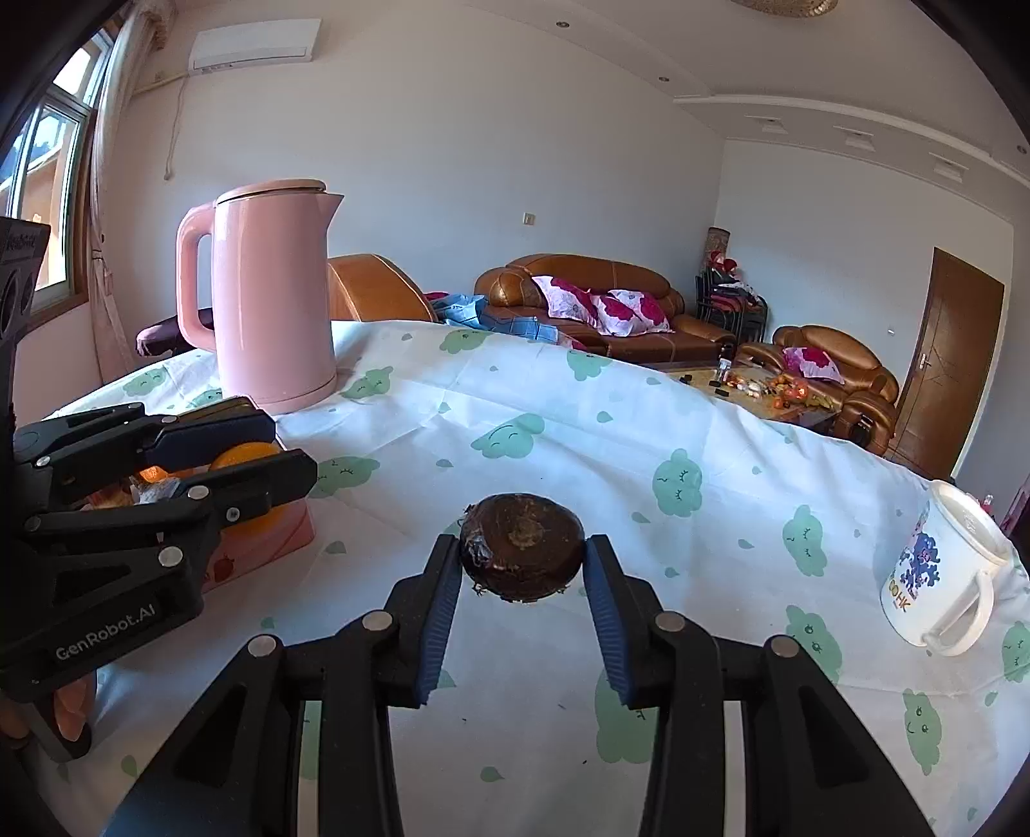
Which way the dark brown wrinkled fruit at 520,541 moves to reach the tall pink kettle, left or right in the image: left.
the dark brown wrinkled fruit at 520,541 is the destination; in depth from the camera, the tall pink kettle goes closer
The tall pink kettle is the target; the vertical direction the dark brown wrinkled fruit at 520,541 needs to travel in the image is up.
